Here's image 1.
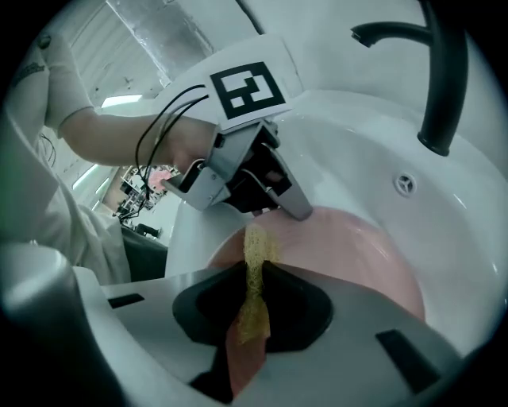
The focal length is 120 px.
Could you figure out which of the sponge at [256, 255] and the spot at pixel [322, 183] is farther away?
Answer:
The spot at pixel [322, 183].
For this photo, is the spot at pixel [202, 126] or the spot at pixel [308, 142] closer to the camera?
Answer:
The spot at pixel [202, 126].
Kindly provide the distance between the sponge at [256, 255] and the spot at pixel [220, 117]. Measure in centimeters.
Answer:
12.2 cm.
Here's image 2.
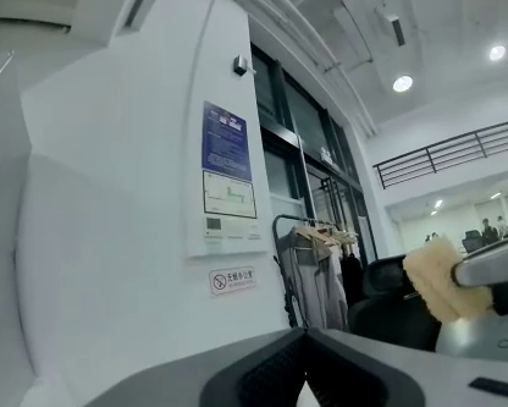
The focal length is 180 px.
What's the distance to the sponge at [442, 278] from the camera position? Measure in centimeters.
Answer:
10.8 cm.
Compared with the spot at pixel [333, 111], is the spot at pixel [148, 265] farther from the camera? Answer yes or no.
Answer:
No.
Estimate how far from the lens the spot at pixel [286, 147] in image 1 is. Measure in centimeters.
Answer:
27.2 cm.
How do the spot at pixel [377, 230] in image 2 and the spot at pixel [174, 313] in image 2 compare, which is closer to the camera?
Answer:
The spot at pixel [174, 313] in image 2.
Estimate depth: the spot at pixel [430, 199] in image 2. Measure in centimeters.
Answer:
364.5 cm.
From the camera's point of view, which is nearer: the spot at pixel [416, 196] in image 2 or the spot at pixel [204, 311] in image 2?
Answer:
The spot at pixel [204, 311] in image 2.
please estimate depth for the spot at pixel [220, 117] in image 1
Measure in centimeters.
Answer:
8.2 cm.
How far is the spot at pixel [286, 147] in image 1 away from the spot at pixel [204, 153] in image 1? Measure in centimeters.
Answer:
22.1 cm.
